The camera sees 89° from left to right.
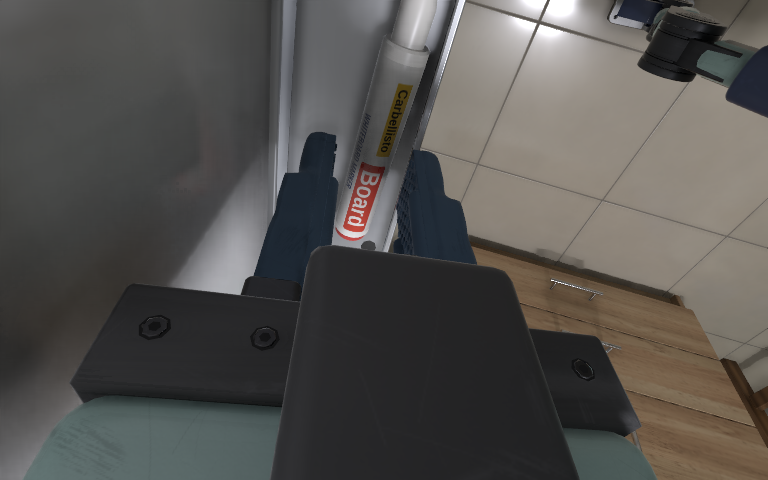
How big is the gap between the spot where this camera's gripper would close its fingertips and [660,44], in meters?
0.64

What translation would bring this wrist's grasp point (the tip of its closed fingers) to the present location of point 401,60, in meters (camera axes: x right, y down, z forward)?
(0.012, -0.034, -0.023)

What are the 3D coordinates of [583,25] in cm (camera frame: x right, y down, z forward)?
(47.6, -51.2, 93.1)

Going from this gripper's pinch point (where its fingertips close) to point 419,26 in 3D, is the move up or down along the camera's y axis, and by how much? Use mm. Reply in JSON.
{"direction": "up", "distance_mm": 43}

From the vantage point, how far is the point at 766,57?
478mm

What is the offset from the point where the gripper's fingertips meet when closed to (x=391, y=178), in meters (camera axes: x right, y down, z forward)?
(0.010, -0.002, 0.027)

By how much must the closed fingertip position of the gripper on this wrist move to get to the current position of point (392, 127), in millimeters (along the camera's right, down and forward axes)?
(9, -16, -6)

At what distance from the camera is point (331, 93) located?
162mm

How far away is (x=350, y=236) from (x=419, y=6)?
10.0 cm

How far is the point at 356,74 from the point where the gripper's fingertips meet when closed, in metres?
0.04

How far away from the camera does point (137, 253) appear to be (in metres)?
0.10

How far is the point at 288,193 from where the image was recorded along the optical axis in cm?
11.2

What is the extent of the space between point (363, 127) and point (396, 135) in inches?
0.53

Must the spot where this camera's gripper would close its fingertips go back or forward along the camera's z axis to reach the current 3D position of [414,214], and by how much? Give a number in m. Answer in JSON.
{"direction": "back", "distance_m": 0.035}

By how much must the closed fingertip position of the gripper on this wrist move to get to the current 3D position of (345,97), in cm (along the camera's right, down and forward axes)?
(-1.0, -3.2, 0.6)

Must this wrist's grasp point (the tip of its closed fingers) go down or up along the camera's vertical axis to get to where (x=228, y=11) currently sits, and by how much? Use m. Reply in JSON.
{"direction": "up", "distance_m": 0.036}

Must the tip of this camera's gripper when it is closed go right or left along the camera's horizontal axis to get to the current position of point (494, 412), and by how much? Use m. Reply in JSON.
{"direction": "right", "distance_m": 0.018}

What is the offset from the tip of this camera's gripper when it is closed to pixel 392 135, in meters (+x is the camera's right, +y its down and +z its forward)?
(0.009, -0.014, -0.003)

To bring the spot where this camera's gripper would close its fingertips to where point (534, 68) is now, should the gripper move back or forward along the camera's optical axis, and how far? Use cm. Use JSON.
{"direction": "forward", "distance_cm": 85.2}

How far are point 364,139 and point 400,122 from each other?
0.052 ft
